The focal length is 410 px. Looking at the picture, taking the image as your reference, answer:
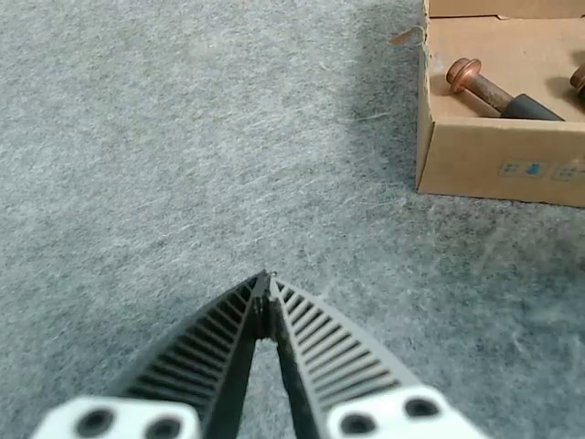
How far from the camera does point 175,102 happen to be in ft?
0.89

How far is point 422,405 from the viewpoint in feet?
0.25

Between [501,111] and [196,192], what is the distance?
168 millimetres

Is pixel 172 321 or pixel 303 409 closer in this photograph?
pixel 303 409

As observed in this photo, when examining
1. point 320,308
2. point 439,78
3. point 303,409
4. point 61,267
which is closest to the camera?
point 303,409

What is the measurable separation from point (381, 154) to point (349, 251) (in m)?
0.06

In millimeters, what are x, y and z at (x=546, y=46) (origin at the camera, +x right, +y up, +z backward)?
(154, 106, -251)

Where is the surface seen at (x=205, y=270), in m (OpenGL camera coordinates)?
(-0.043, -0.025, -0.203)

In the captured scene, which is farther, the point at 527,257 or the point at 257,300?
the point at 527,257

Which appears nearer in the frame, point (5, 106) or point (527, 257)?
point (527, 257)

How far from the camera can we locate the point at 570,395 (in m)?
0.15

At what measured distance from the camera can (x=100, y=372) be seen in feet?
0.60

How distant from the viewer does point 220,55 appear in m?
0.29

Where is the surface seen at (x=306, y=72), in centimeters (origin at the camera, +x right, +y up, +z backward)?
(0.9, 9.7, -27.1)

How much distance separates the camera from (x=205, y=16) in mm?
322

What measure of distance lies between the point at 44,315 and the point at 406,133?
210 millimetres

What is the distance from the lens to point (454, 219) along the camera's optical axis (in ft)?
0.66

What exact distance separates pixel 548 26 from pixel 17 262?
343 mm

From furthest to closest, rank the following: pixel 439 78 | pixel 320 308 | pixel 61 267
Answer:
pixel 439 78
pixel 61 267
pixel 320 308

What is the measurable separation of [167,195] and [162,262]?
0.04m

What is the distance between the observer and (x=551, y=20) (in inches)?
10.33

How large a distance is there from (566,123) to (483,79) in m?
0.08

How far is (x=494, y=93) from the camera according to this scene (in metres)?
0.22
